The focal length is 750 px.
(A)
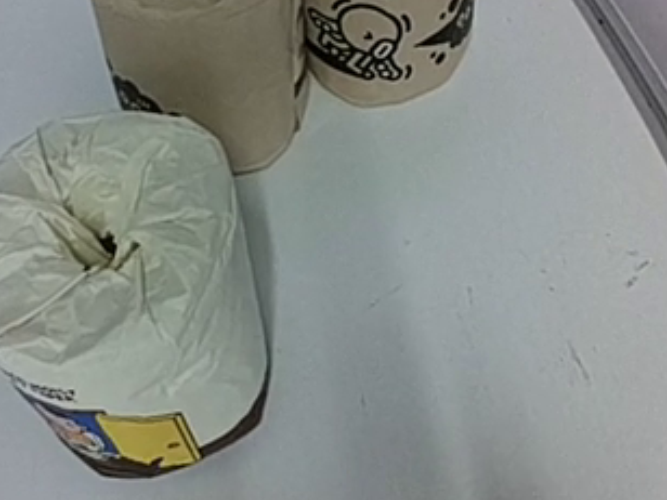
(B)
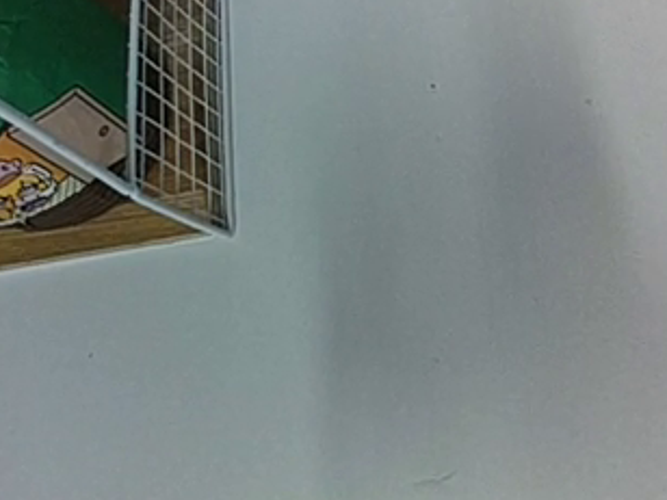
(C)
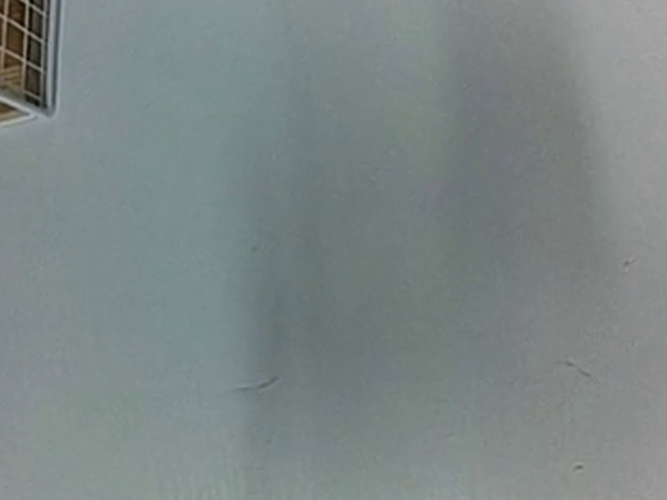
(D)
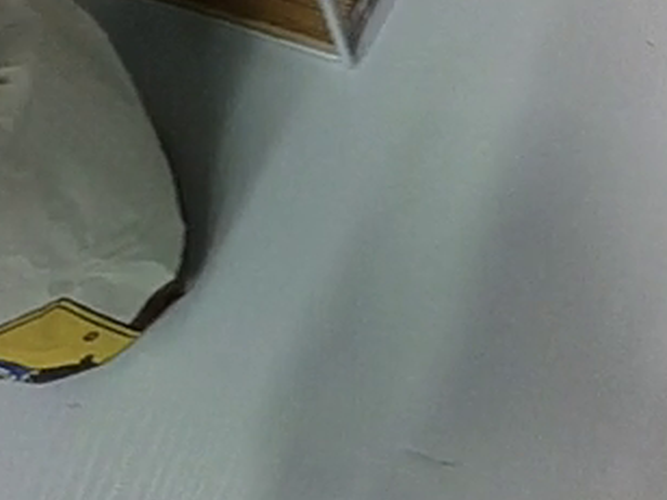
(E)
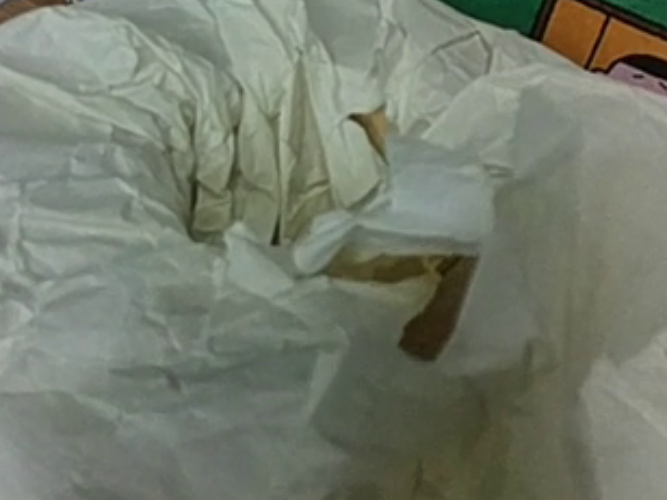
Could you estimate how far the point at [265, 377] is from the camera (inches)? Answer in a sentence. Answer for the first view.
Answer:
The point at [265, 377] lies at roughly 12.7in from the camera.
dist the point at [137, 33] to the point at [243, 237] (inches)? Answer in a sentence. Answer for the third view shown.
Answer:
The distance of the point at [137, 33] from the point at [243, 237] is about 3.8in.
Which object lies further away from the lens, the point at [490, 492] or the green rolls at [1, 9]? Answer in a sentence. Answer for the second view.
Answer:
In terms of distance to the camera, between the point at [490, 492] and the green rolls at [1, 9] the larger belongs to the point at [490, 492].
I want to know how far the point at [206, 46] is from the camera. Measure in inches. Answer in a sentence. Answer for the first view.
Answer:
The range from the camera to the point at [206, 46] is 12.7in.
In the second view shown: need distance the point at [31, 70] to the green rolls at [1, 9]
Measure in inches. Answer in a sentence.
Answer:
The 3D distance between the point at [31, 70] and the green rolls at [1, 9] comes to 1.0in.
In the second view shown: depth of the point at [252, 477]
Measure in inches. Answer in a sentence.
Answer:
The estimated depth of the point at [252, 477] from the camera is 12.1in.
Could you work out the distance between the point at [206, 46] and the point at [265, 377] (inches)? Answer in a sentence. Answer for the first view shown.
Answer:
A string stretched from the point at [206, 46] to the point at [265, 377] would measure 5.9in.
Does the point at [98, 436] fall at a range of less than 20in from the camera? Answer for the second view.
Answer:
yes
